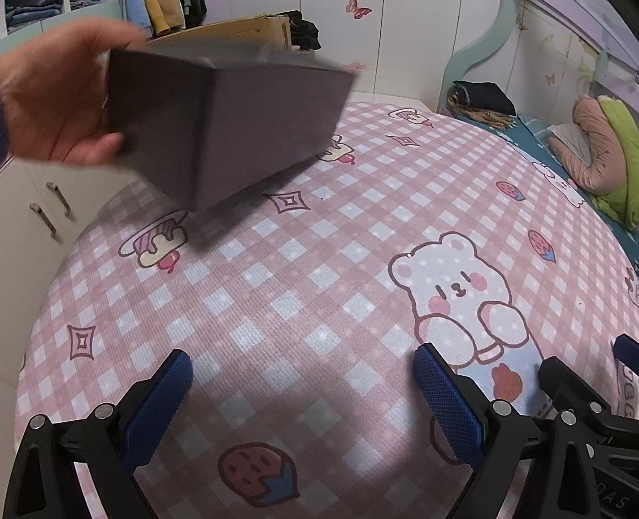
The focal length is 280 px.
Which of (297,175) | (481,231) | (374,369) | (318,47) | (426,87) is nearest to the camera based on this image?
(374,369)

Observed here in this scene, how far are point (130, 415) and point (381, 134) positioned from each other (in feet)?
0.923

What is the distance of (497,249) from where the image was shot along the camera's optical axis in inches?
6.21

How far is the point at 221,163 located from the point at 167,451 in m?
0.128

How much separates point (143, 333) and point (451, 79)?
1.662 metres

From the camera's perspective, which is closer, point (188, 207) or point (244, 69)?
point (244, 69)

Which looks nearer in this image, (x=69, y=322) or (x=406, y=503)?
(x=406, y=503)

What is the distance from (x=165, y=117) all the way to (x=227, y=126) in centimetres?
2.9

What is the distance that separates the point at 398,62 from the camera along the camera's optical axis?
3.771 ft

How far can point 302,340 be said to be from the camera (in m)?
0.118

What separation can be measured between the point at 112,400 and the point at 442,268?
0.610ft

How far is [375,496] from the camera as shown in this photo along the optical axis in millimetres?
75

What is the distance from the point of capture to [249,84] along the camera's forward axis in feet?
0.309

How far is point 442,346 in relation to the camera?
0.385ft

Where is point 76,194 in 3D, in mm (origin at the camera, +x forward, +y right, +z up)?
(472, -592, 176)

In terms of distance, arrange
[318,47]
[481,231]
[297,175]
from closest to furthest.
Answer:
[481,231]
[297,175]
[318,47]

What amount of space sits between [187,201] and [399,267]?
0.369 feet

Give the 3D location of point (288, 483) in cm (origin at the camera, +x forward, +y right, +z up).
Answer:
(7.9, -1.0, -8.4)

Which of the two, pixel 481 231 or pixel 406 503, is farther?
pixel 481 231

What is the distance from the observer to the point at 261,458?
0.278 ft

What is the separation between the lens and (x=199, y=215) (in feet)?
0.555

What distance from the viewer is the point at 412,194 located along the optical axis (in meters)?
0.188

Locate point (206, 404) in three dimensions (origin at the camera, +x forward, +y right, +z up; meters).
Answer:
(0.097, -0.046, -0.060)
